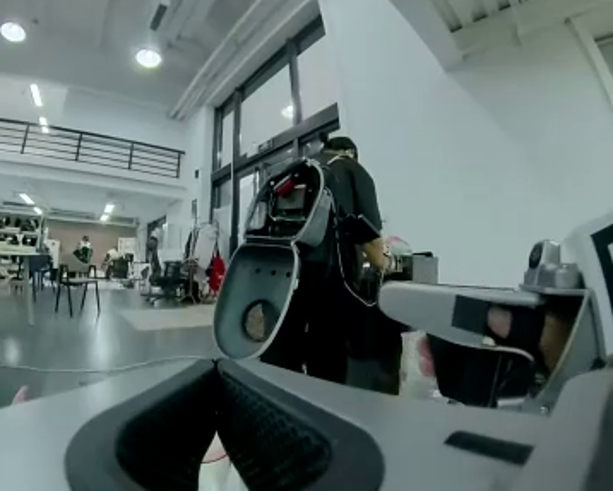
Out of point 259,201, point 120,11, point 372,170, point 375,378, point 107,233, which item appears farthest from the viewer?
point 107,233

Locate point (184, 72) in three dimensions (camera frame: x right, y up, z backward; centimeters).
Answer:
(-264.8, 422.5, -498.7)

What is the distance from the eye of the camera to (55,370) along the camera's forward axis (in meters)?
1.049

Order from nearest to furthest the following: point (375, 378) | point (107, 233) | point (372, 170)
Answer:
point (375, 378) < point (372, 170) < point (107, 233)

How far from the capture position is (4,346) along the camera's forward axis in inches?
39.22

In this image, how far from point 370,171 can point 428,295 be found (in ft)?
8.715

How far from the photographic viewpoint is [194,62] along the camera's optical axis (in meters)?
4.795

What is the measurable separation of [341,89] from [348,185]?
2306mm

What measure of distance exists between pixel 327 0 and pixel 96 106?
5589 millimetres

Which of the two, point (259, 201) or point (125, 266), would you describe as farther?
point (125, 266)

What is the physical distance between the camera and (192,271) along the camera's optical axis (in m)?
4.436

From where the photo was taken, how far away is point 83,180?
408.4cm

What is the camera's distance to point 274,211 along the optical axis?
1.115 metres

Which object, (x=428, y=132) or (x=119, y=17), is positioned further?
(x=119, y=17)

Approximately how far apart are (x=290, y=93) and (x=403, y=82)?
222.1 centimetres

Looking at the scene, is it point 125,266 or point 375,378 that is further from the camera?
point 125,266

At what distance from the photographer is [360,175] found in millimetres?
1193

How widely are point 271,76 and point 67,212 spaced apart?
6121 millimetres

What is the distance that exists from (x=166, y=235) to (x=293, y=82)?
14.768 ft

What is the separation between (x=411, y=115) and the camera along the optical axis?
2.347 meters

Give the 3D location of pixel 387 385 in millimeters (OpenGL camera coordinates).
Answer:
(514, -811, -1507)

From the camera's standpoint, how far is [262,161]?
4253 millimetres

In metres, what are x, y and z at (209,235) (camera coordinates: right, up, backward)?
(-1.739, 0.184, -4.503)
